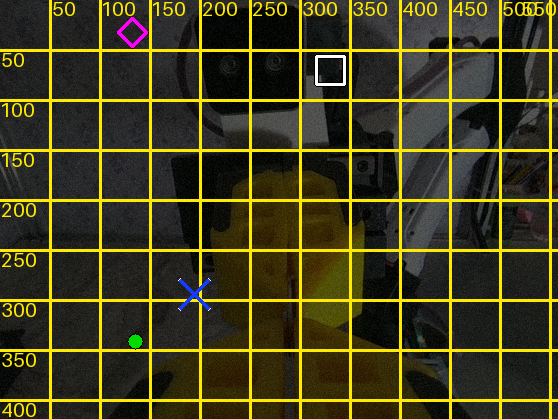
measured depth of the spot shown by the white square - 0.15m
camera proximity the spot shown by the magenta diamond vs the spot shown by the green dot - The spot shown by the green dot
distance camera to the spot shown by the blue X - 0.60m
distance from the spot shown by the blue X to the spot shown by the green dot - 0.12m
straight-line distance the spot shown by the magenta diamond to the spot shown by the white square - 0.63m
